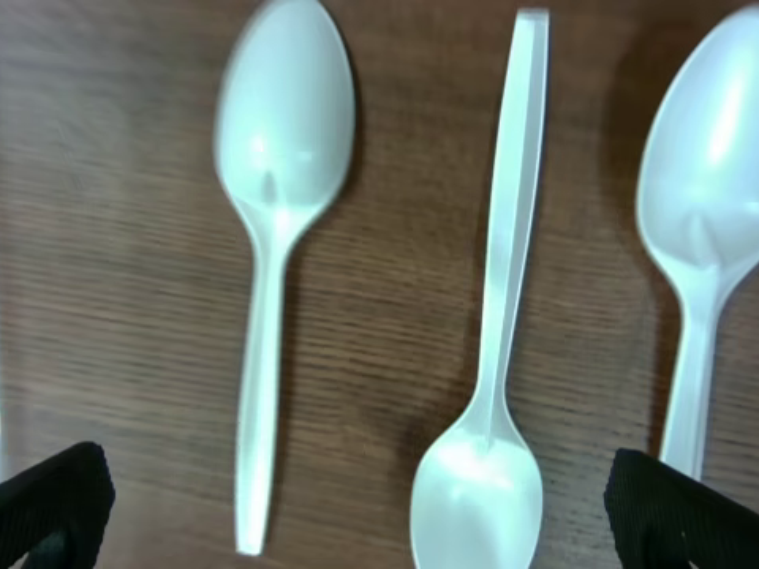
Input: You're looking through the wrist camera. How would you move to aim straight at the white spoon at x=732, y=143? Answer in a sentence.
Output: That's 8.6 centimeters to the right and 5.2 centimeters up.
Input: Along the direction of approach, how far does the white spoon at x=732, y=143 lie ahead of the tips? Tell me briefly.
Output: About 4.8 centimeters.
